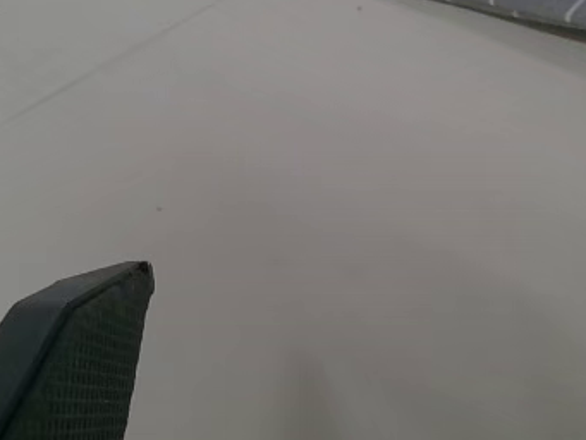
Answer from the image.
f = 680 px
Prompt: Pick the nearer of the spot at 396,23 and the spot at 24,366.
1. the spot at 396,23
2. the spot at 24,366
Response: 2

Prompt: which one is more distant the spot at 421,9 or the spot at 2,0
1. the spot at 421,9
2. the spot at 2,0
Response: 2

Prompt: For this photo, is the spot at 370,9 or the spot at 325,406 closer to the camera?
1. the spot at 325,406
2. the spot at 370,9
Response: 1

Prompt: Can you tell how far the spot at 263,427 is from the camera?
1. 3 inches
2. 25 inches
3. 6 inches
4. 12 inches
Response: 3

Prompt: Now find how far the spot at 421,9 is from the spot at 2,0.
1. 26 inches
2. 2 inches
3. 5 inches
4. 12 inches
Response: 4

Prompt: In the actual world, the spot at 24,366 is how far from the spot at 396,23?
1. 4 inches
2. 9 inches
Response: 2

